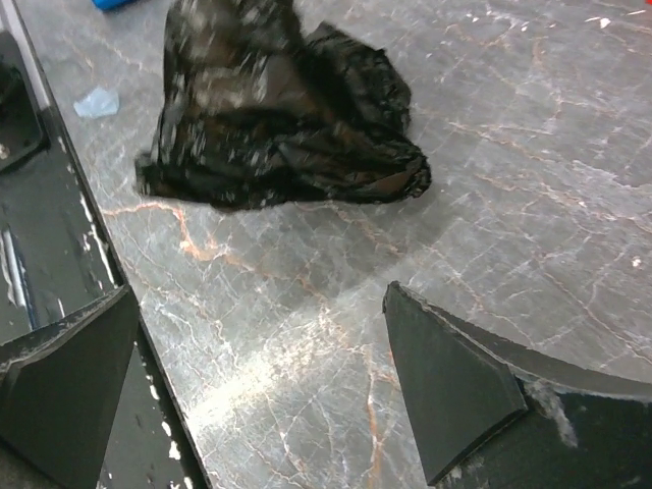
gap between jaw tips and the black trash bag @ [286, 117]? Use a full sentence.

Distance from the claw tips to the black trash bag is estimated at 7.0 centimeters.

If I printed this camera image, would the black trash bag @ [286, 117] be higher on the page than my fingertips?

Yes.

